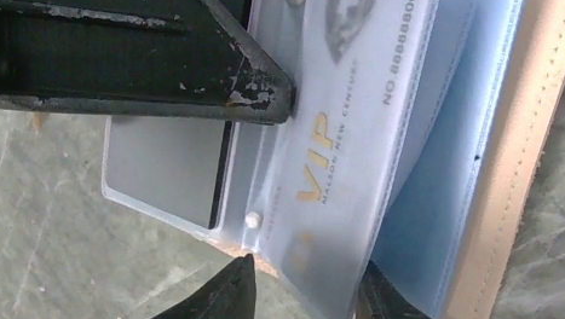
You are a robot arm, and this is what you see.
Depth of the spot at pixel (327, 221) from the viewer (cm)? 14.2 cm
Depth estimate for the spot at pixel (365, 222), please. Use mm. 130 mm
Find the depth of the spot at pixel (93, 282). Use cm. 24.3 cm
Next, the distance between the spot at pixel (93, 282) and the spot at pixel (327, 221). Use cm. 14.7 cm
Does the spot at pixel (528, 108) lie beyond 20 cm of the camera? No
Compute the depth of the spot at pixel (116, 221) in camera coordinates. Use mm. 228 mm
